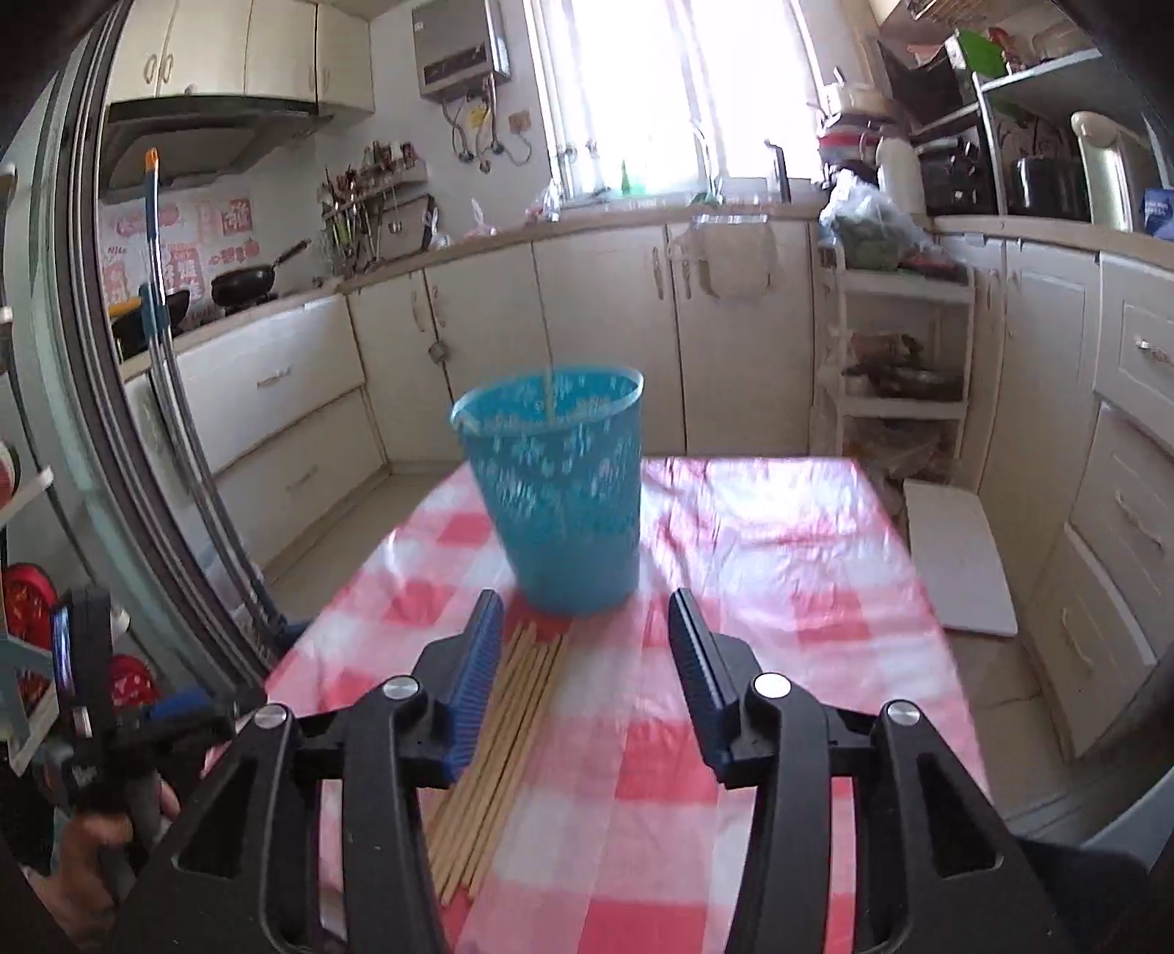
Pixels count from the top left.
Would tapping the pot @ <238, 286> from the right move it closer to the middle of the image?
No.
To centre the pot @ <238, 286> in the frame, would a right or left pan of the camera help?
Left.
